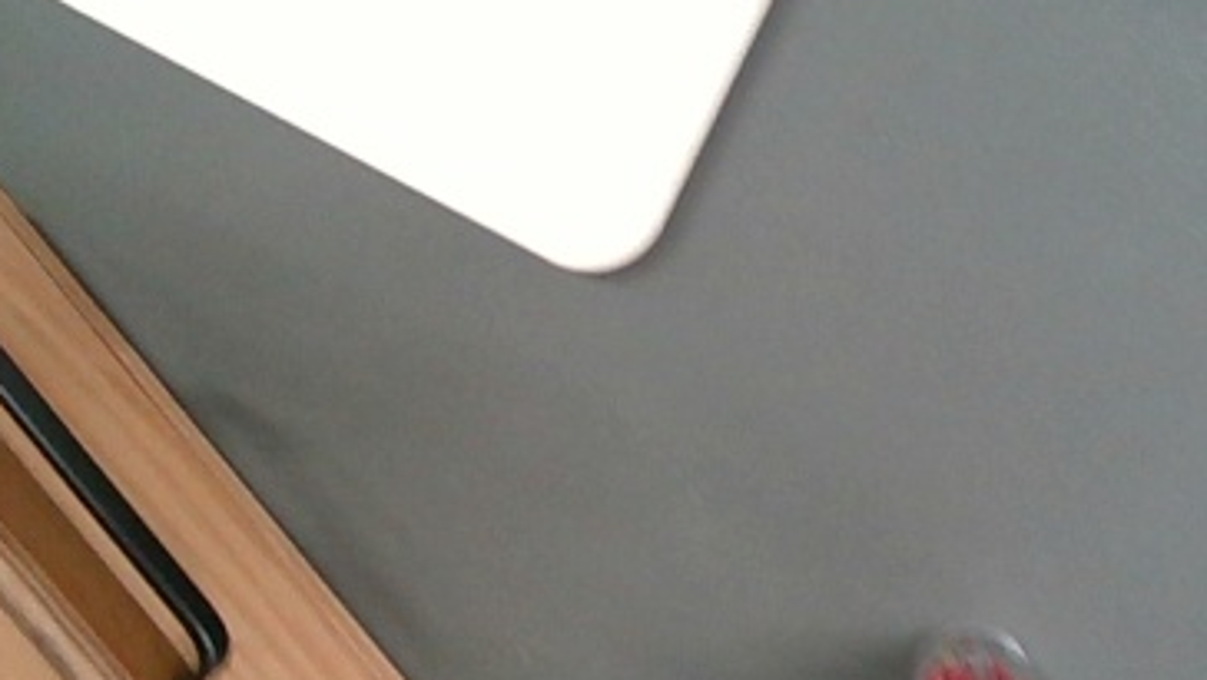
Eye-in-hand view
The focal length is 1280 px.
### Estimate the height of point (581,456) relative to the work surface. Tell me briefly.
Point (581,456) is 0.0 centimeters above the work surface.

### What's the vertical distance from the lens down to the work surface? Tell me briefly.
The lens's height over the work surface is 53.1 centimeters.

